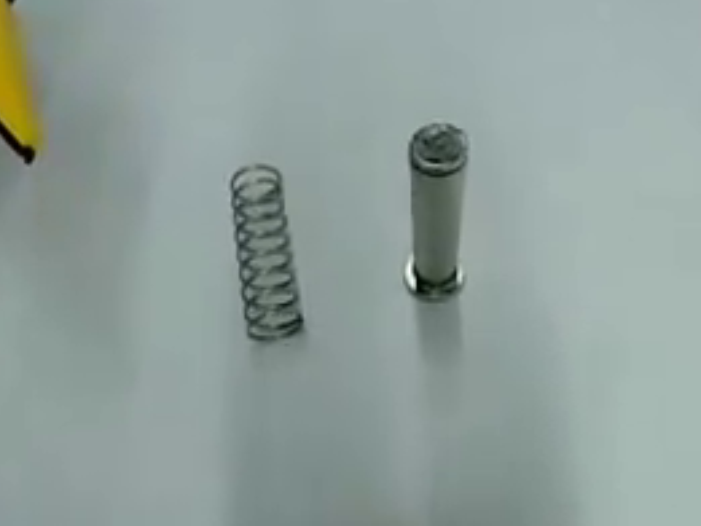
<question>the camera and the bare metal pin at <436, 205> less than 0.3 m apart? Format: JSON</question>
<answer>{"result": true}</answer>
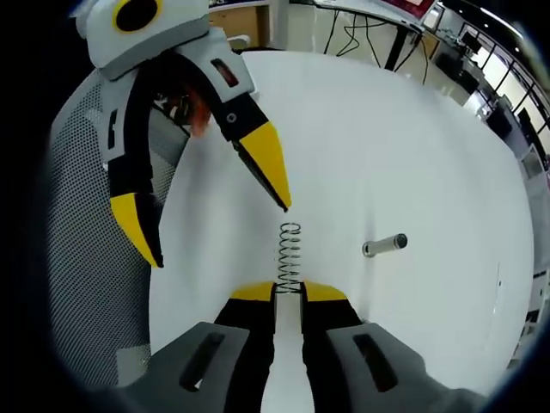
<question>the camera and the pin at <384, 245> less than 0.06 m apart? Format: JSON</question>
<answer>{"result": false}</answer>
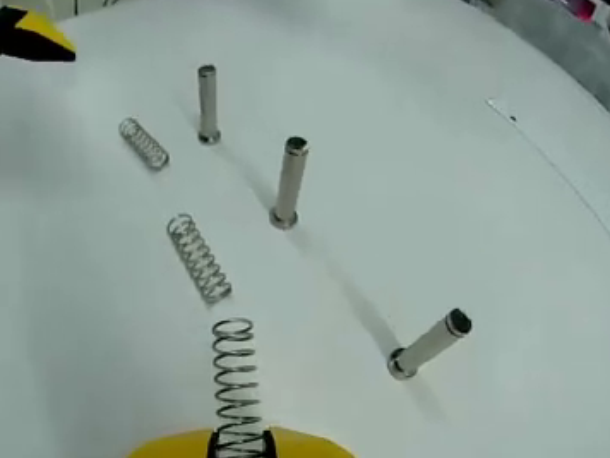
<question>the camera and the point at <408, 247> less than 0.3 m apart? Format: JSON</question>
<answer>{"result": true}</answer>
